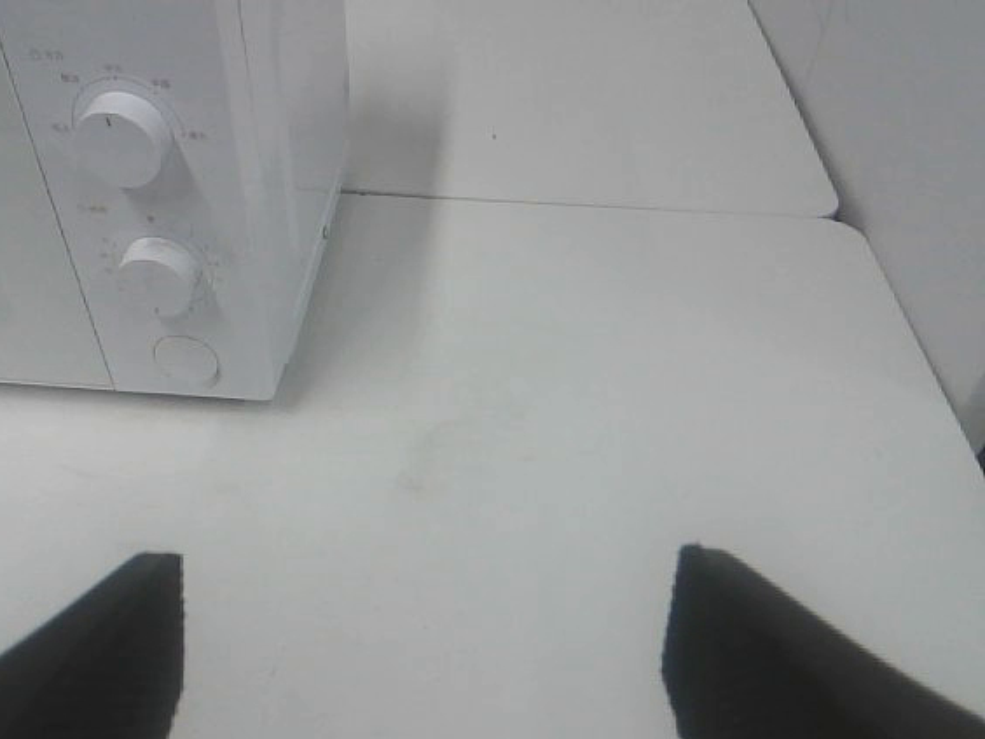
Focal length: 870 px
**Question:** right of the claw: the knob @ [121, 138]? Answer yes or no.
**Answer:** no

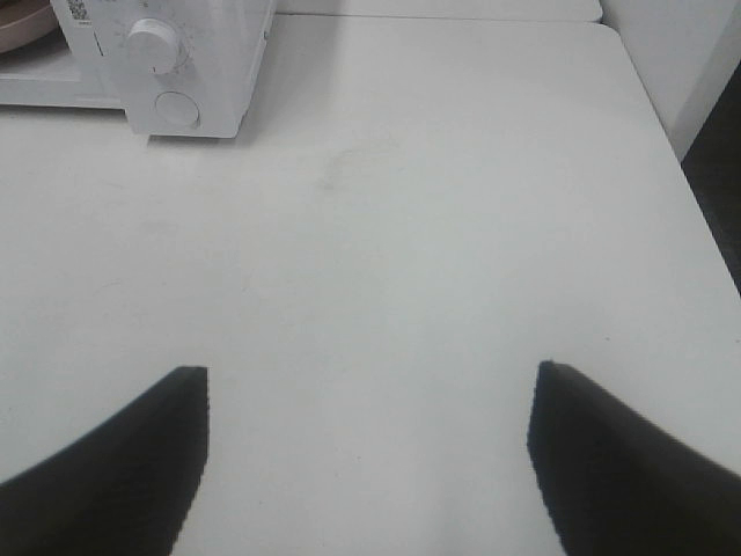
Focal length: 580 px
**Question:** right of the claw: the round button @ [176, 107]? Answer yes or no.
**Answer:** no

